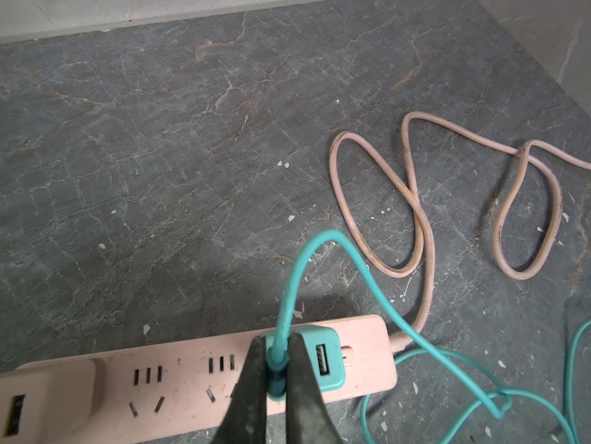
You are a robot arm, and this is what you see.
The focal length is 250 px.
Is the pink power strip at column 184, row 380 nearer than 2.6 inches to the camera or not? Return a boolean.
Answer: false
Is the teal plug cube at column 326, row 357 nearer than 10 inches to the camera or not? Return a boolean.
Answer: true
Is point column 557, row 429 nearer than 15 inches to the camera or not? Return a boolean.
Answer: true
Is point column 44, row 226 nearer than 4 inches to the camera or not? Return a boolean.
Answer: false
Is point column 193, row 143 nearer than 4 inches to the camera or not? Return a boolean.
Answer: false
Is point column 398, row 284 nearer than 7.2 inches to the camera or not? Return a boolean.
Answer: false
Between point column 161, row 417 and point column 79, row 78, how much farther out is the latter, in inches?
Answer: 3 inches
